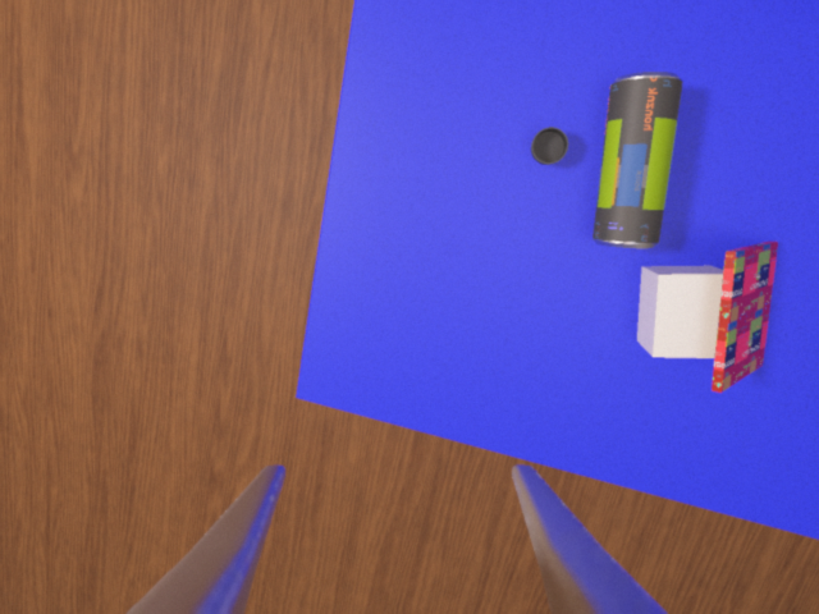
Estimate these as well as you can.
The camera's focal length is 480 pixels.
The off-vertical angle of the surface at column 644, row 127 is 83°.
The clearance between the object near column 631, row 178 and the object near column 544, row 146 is 2.8 centimeters.
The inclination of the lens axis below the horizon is 74°.
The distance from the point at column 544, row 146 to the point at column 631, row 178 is 8.5 centimeters.
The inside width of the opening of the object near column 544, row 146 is 2.8 centimeters.
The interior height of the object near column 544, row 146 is 1.8 centimeters.
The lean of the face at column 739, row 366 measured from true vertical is 42°.
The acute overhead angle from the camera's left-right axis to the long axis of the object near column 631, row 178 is 88°.
